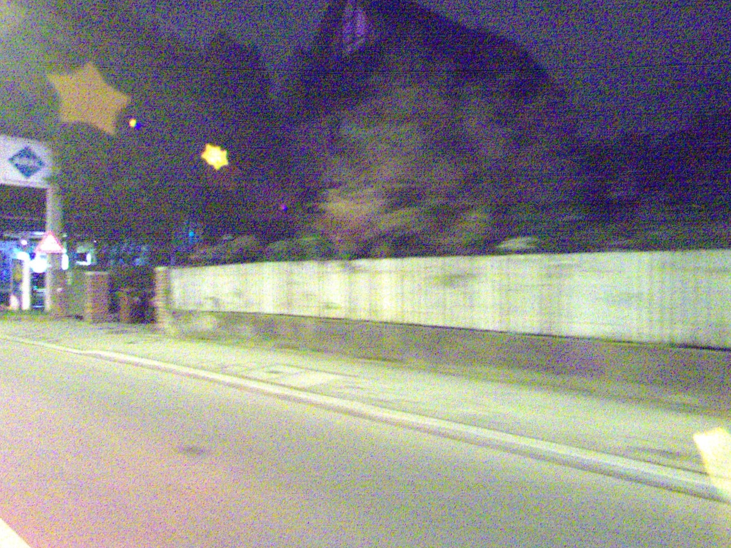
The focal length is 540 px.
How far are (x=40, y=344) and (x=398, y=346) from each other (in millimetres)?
9054

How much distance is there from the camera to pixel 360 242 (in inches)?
404

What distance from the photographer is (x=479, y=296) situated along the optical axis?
7.08 metres

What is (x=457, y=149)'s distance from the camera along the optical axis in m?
7.76

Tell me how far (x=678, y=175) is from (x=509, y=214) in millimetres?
23572

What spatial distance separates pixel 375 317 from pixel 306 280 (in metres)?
1.69

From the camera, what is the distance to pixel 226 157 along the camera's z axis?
99.6 feet

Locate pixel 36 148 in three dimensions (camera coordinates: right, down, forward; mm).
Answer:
(-12181, -4540, 20685)

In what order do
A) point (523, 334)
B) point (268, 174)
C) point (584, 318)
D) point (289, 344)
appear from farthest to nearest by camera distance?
point (268, 174)
point (289, 344)
point (523, 334)
point (584, 318)

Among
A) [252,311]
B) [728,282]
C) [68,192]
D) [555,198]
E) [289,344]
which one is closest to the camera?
[728,282]

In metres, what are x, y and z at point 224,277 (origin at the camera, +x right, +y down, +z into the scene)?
(-2.91, 0.07, 11.35)

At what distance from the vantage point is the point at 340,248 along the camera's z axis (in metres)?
9.56

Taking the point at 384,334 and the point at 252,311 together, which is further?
the point at 252,311

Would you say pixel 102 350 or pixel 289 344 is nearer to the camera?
pixel 289 344

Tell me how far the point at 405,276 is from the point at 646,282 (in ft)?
10.9

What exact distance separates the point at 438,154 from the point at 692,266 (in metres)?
4.18

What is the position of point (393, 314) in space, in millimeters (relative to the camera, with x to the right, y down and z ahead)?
(432, 586, 8069)

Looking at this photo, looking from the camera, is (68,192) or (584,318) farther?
(68,192)

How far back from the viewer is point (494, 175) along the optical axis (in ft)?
25.1

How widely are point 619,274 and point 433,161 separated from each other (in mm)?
2943

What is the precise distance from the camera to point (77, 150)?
19.5 meters

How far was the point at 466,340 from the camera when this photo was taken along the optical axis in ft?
23.2

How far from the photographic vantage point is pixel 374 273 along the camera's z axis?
8.37 metres
